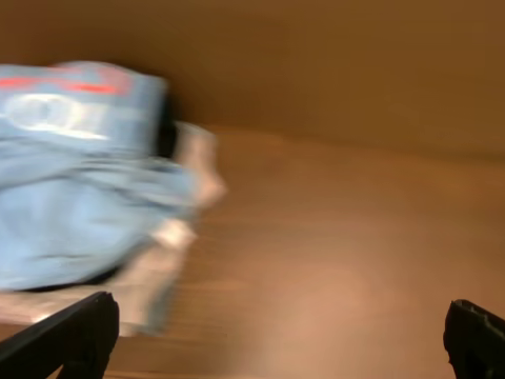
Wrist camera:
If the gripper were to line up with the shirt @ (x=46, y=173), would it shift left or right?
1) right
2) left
2) left
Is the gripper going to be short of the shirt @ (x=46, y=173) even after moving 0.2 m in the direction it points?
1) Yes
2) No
1) Yes
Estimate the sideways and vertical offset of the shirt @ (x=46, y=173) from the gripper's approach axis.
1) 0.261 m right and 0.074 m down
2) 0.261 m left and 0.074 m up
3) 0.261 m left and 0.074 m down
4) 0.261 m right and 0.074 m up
3) 0.261 m left and 0.074 m down
